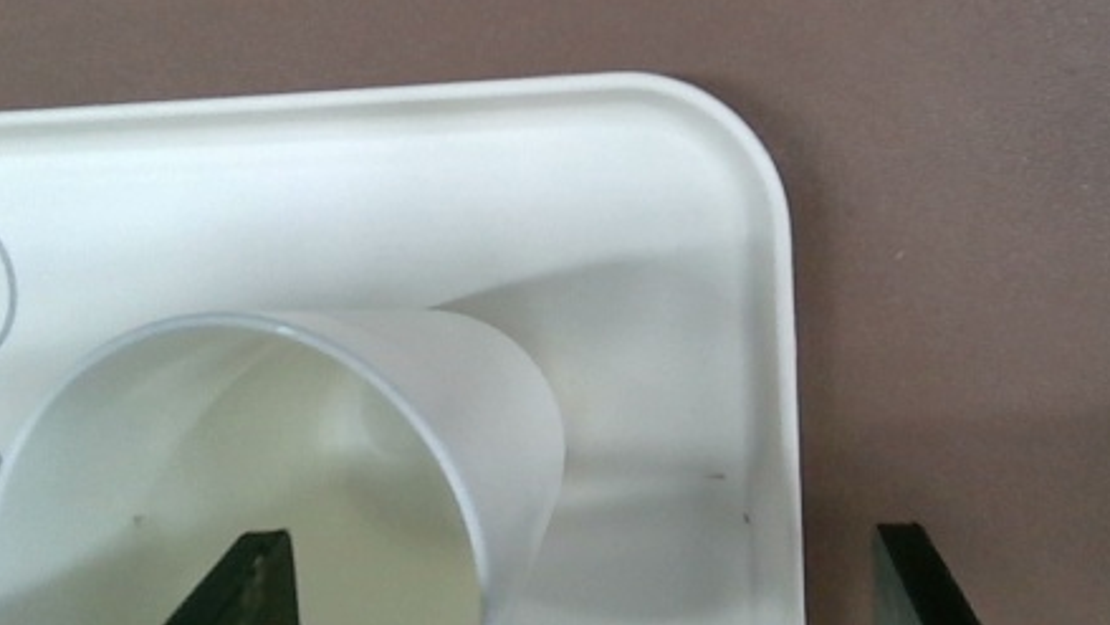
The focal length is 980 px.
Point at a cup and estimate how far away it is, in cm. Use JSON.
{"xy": [385, 499], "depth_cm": 21.5}
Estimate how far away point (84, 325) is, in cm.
23.1
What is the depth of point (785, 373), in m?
0.199
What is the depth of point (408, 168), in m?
0.215
